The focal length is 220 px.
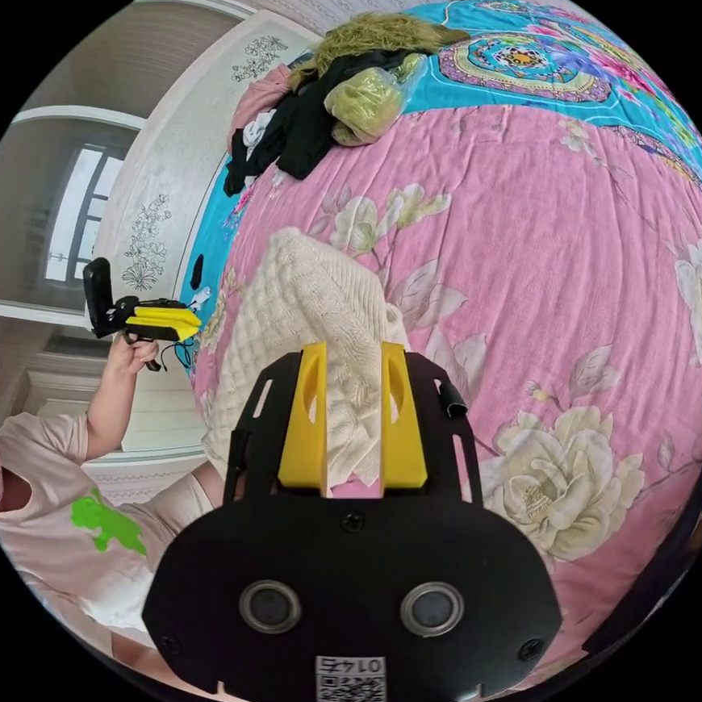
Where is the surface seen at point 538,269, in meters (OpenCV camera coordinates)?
(0.168, -0.071, 0.151)

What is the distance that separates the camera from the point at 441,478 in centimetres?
5.8

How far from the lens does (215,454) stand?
0.37 m

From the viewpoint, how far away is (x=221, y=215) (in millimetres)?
712

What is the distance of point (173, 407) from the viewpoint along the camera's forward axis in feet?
4.18

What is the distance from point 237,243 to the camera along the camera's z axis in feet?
1.77

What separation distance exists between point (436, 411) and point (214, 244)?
0.93m

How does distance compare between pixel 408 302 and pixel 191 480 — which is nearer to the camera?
pixel 408 302

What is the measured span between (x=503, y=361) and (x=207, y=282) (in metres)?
0.88

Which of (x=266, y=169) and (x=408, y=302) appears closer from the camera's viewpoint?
(x=408, y=302)

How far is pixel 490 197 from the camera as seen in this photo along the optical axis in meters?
0.17

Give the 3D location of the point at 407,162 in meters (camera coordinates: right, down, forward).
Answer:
(0.078, -0.255, 0.235)

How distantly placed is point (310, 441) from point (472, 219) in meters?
0.24

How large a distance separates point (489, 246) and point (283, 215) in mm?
393

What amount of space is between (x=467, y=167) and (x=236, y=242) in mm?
593

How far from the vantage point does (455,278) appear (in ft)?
0.67

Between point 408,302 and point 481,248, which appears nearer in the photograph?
point 481,248

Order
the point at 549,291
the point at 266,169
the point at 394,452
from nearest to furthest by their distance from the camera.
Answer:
the point at 394,452 → the point at 549,291 → the point at 266,169

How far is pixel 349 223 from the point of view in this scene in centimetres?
28.7

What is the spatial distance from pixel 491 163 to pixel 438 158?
7.1 centimetres

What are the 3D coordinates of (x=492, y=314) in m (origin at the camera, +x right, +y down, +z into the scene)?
(0.132, -0.033, 0.184)

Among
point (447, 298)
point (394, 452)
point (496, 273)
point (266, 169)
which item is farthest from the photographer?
point (266, 169)

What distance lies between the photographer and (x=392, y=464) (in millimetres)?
63
